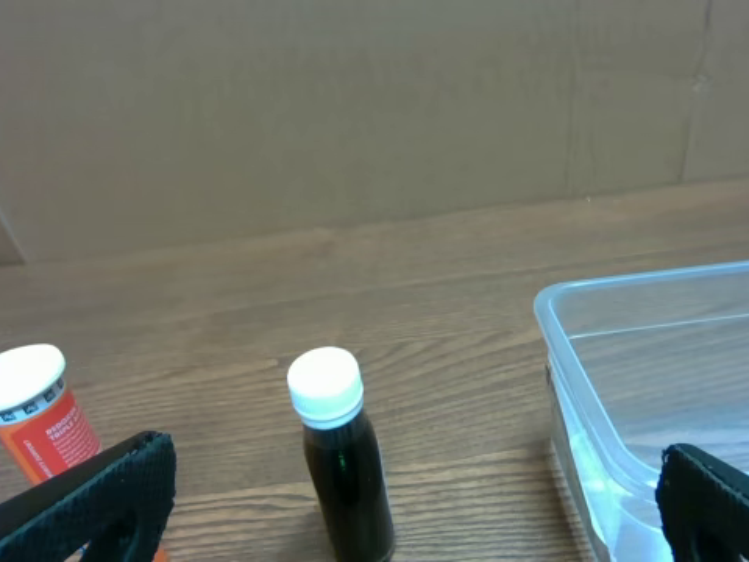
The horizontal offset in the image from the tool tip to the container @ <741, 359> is 22.5 cm right.
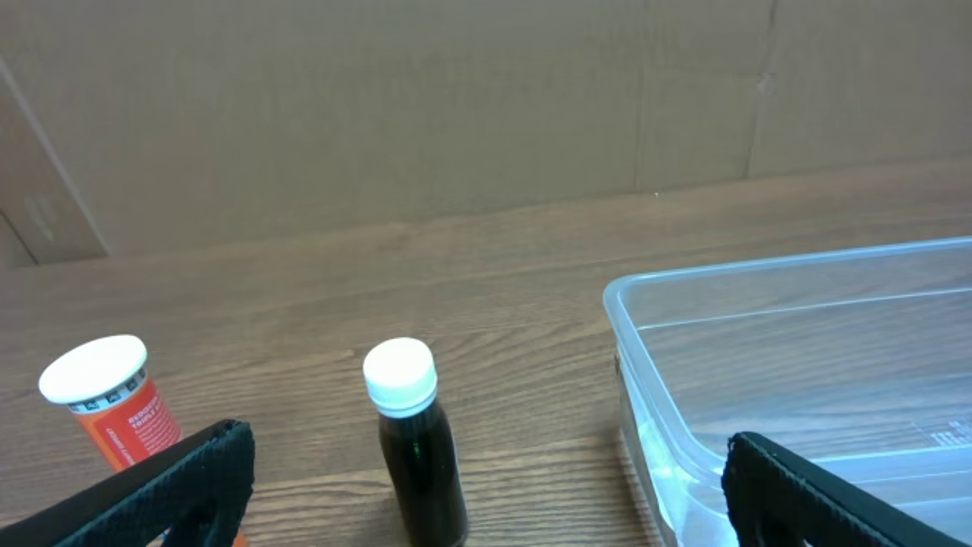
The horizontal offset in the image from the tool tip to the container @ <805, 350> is 19.5 cm right.
